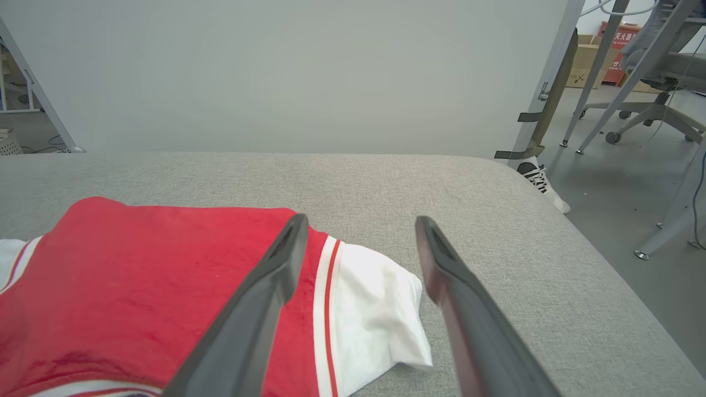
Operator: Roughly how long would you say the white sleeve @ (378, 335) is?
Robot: 9.3 cm
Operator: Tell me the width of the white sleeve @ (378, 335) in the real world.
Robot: 6.6 cm
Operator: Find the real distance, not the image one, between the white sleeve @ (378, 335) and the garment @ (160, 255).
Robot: 19.5 cm
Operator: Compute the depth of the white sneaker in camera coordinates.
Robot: 79.6 cm
